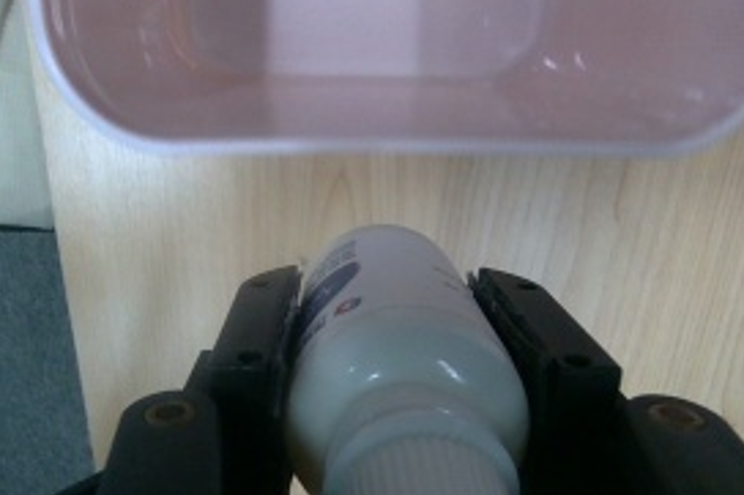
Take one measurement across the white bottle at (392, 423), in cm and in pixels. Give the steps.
Actual size ≈ 3.1 cm
Opposite edges: (288, 423), (526, 423)
Size in the image = 526 - 288 = 238 px
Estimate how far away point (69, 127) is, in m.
0.245
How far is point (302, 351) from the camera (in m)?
0.083
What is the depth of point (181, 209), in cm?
26.2
